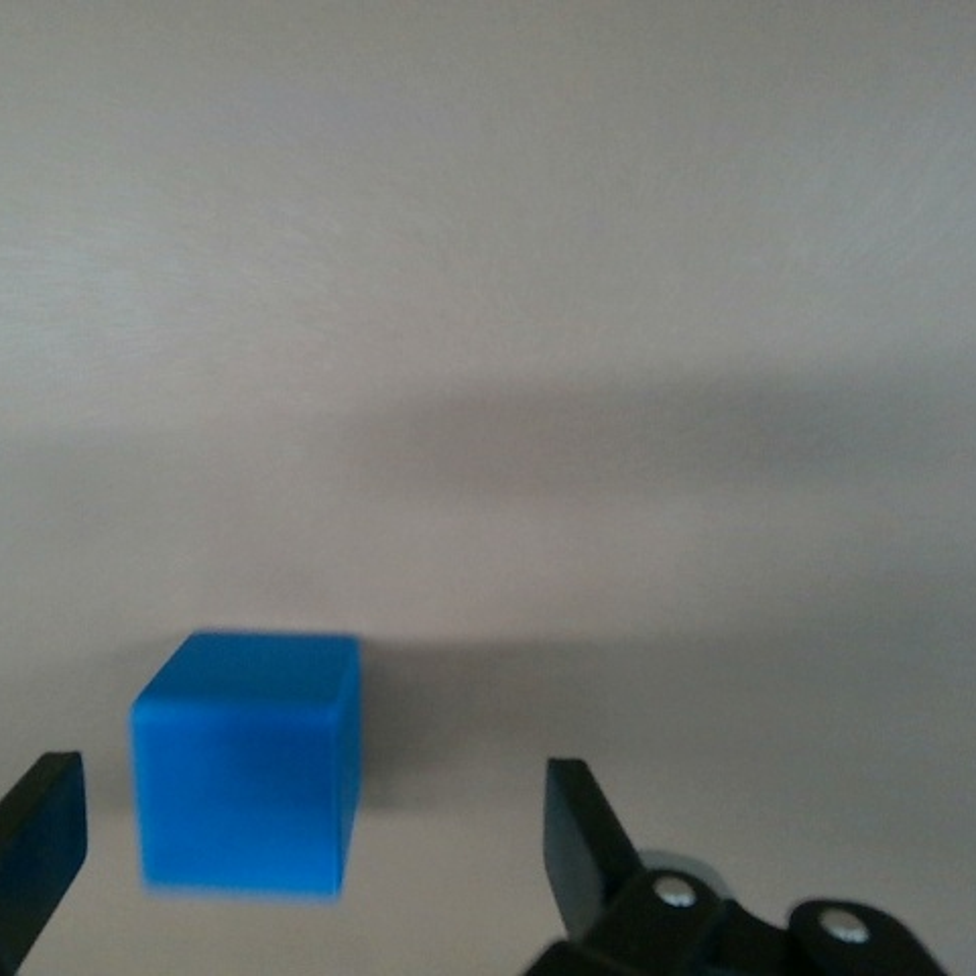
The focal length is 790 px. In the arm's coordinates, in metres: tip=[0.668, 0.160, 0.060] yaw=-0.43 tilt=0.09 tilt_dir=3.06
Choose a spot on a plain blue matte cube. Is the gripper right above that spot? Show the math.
Plain blue matte cube: at (245, 763)
Where the gripper would land: (332, 747)
Offset right in the image ~ -0.020 m
Offset up in the image ~ -0.005 m
Image right, in the arm's axes = (cos(yaw), sin(yaw)) = (cos(-0.43), sin(-0.43)) = (0.909, -0.417)
Image up, in the arm's axes = (-sin(yaw), cos(yaw)) = (0.417, 0.909)
Move = offset right * image right + offset up * image up = -0.020 * (0.909, -0.417) + (-0.005) * (0.417, 0.909) = (-0.020, 0.004) m
Goal = tip + move = (0.668, 0.160) + (-0.020, 0.004) = (0.648, 0.164) m
Distance to move = sqrt((-0.020)**2 + 0.004**2) = 0.02040 m
Lined up (within 0.02 m)? 0.02040 >= 0.02, so no
